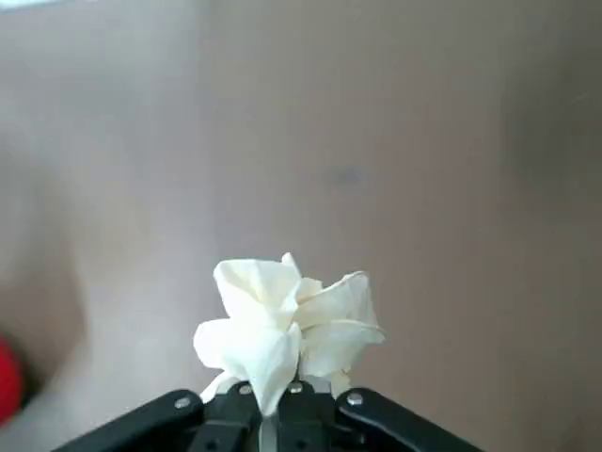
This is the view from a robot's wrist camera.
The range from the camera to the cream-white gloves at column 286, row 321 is 5.5 inches.
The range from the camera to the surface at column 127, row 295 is 20.4 inches.
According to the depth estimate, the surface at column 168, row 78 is 18.3 inches from the camera.
